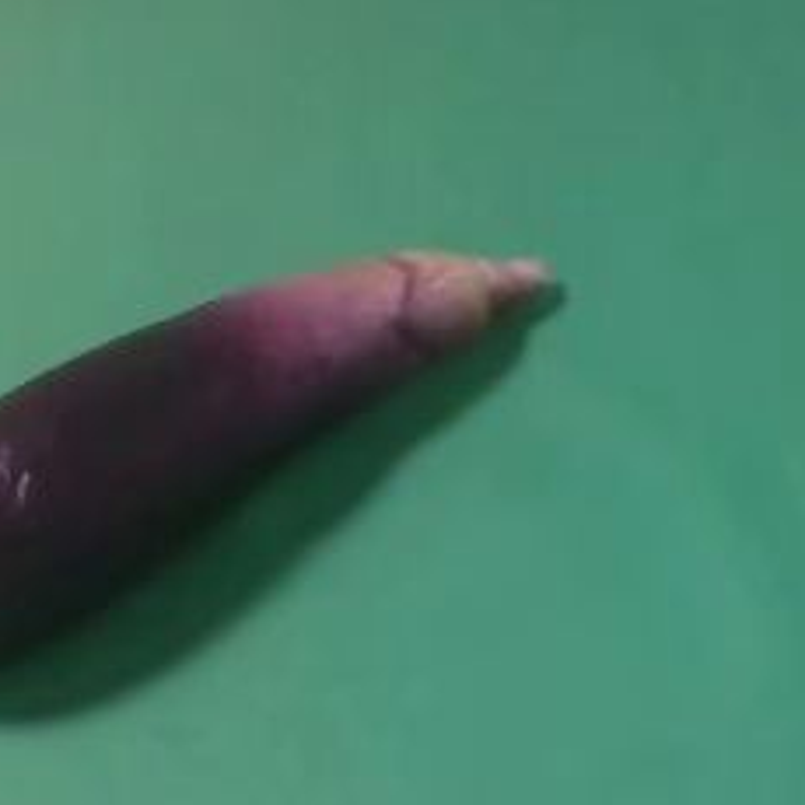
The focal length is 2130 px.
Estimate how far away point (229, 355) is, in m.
0.461
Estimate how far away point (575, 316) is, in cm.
53.0
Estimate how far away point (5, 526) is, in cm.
42.6
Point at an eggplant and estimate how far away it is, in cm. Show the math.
Position in the image: (50, 498)
Edge pixels: (132, 335), (237, 492)
Apparent span = √((237 - 132)² + (492 - 335)²) = 189 px
Actual span ≈ 4.0 cm
Distance = focal length · actual span / apparent span = 2130 · 4.0 / 189 = 45.1 cm
